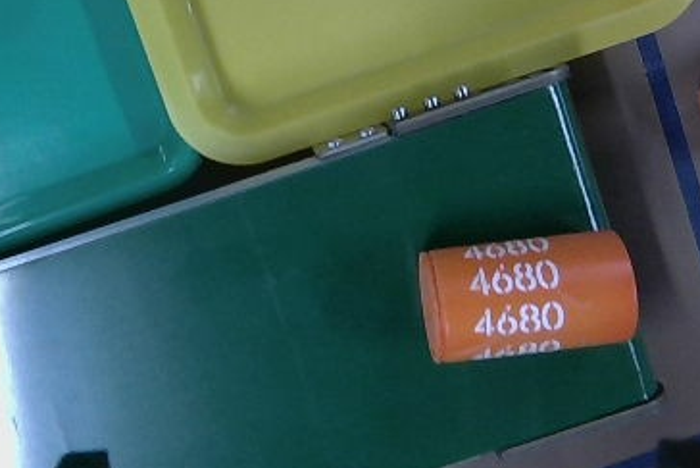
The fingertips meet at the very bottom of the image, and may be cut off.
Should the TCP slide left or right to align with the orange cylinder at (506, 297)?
right
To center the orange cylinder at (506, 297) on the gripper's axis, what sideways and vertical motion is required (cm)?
right 6.6 cm; down 2.6 cm
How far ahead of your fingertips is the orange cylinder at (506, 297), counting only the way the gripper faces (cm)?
19.7 cm
